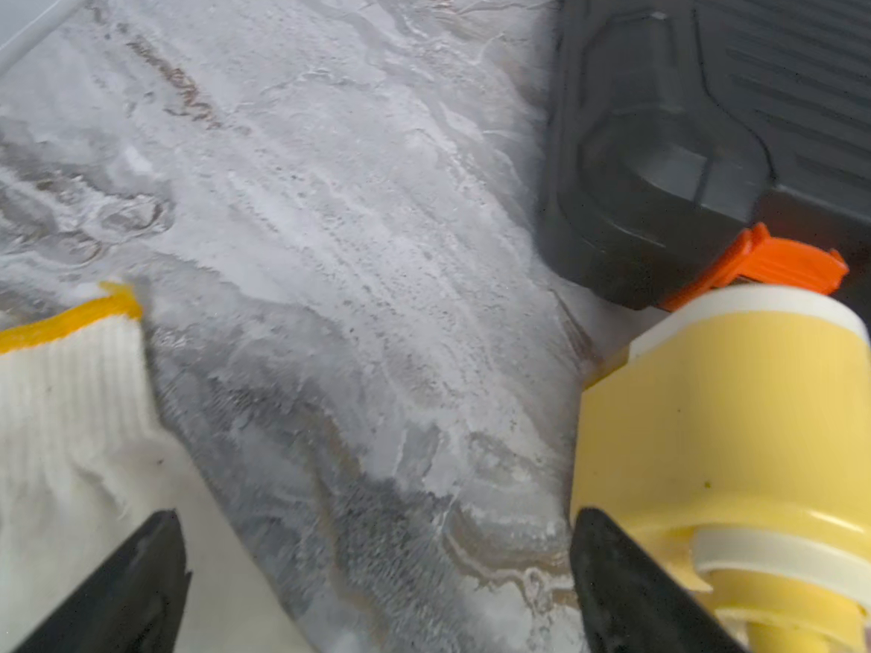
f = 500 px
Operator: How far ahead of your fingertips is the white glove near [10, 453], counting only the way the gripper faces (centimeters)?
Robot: 4
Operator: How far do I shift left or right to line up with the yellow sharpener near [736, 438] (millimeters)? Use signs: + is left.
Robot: -84
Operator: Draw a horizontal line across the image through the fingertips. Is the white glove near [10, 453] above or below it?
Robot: Above.
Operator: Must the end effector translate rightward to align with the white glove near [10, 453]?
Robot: No.
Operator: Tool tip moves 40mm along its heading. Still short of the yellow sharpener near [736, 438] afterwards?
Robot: No.
